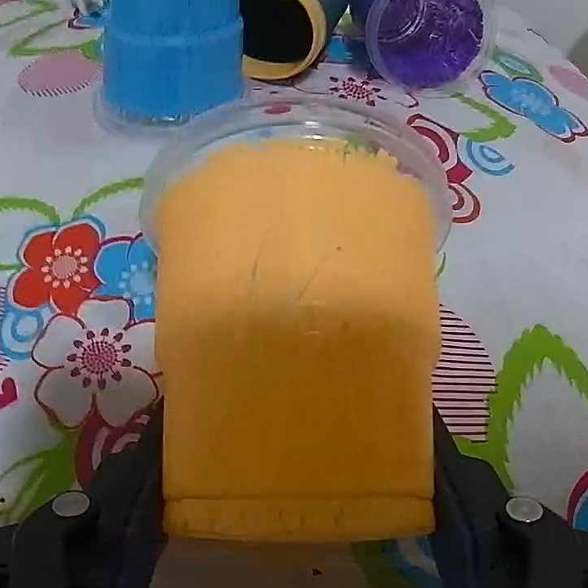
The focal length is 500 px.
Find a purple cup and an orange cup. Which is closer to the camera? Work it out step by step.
Purple cup: at (421, 27), depth: about 28.9 cm
Orange cup: at (294, 337), depth: about 8.2 cm
Depths: 8.2 < 28.9
Closer to the camera: orange cup
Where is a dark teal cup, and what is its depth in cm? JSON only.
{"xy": [286, 22], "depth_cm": 24.7}
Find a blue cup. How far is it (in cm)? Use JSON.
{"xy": [172, 33], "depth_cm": 17.9}
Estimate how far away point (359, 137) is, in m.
0.096
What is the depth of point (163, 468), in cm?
8.8
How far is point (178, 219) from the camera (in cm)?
9.6
